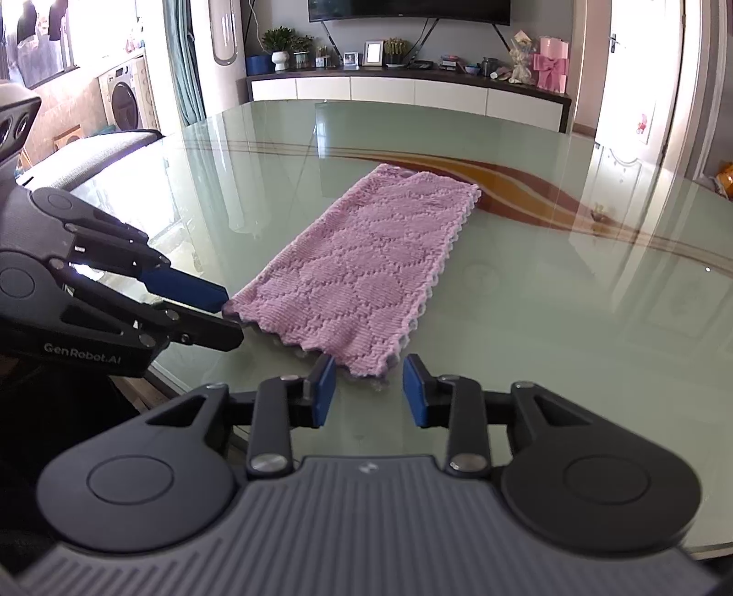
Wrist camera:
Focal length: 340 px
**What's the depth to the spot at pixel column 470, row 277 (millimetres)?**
Approximately 206 millimetres.

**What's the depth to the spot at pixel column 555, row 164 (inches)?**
Approximately 14.6 inches.

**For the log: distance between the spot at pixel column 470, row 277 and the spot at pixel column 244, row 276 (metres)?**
Approximately 0.145 metres.

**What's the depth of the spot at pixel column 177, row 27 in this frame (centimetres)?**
Approximately 153.2 centimetres.

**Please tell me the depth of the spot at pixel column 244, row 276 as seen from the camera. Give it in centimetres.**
Approximately 21.5 centimetres.

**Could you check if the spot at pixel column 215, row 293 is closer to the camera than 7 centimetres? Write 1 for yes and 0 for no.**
0

